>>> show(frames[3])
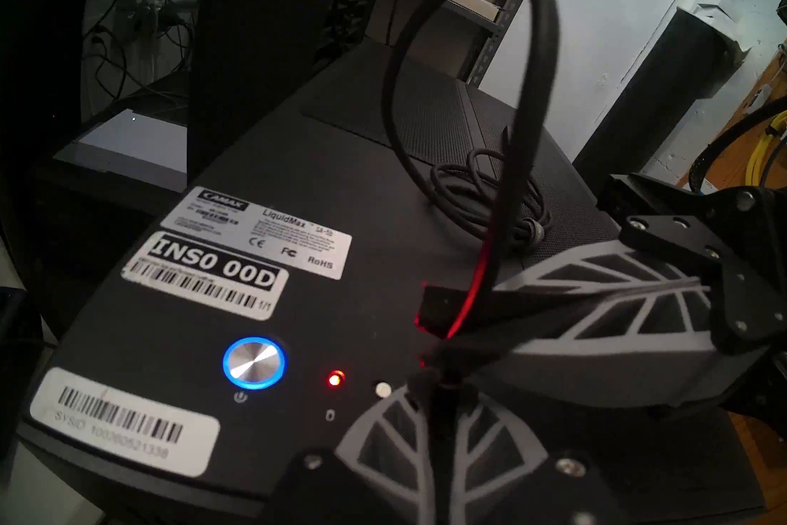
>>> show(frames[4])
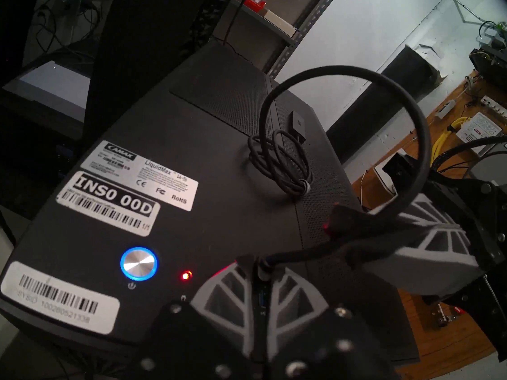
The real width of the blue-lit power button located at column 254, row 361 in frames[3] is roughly 1.8 centimeters.
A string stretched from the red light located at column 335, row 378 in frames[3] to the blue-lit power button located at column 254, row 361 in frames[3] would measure 2.5 centimeters.
